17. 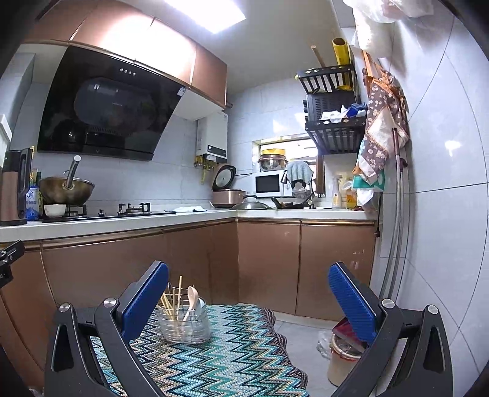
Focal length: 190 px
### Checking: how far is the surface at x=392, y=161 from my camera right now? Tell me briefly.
Close to 0.654 meters.

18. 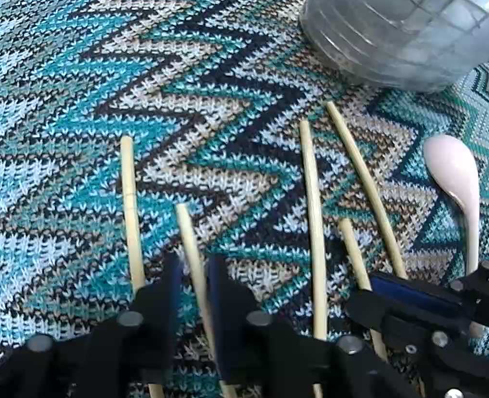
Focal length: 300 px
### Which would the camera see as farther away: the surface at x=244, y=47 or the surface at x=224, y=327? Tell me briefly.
Probably the surface at x=244, y=47.

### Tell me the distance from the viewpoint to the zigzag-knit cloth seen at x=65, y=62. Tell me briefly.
Around 0.129 meters.

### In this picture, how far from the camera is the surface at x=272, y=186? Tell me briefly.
Around 0.141 meters.

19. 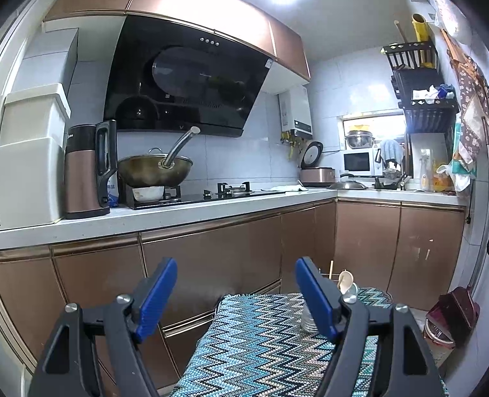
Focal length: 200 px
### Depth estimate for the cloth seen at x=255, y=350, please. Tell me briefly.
The camera is 0.390 meters from the cloth seen at x=255, y=350.

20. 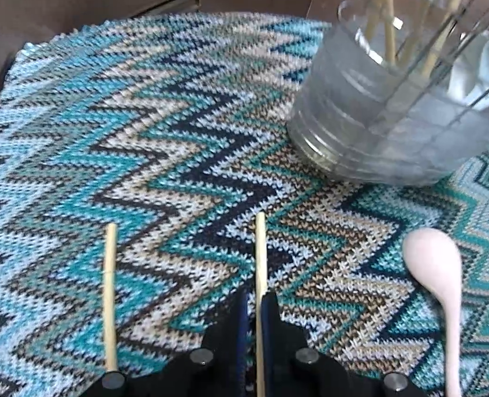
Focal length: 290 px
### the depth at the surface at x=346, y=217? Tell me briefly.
Roughly 0.175 meters.

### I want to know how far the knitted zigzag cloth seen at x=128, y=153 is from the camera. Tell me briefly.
Approximately 0.173 meters.

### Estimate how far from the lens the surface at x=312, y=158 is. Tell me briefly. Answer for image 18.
Roughly 0.144 meters from the viewpoint.

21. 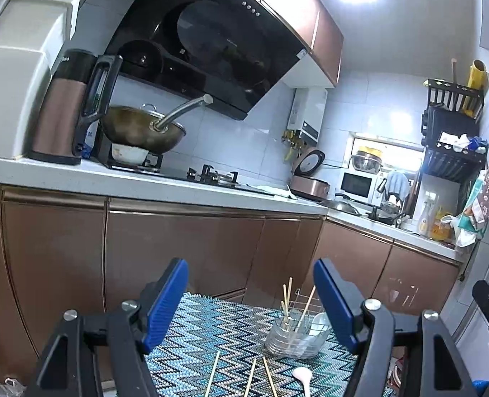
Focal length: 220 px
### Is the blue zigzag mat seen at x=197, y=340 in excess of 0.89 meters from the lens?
No.

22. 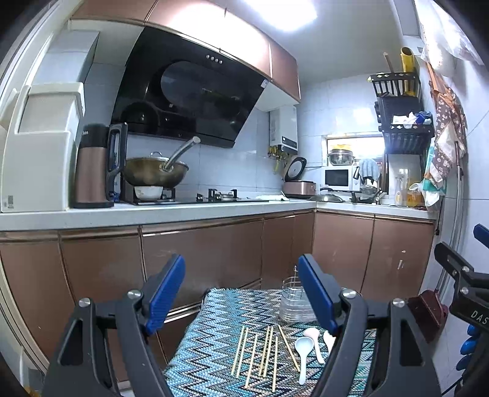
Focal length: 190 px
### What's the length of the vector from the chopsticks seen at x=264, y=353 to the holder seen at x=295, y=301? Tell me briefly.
I'd say 0.184 meters.

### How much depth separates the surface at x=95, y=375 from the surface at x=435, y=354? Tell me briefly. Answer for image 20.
Something like 0.026 meters.

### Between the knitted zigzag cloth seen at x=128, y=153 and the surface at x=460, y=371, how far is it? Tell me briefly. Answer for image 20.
Somewhere around 0.276 meters.

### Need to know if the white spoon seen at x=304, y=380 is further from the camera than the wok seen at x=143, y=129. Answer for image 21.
No.

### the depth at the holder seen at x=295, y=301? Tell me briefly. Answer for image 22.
It's roughly 0.483 meters from the lens.

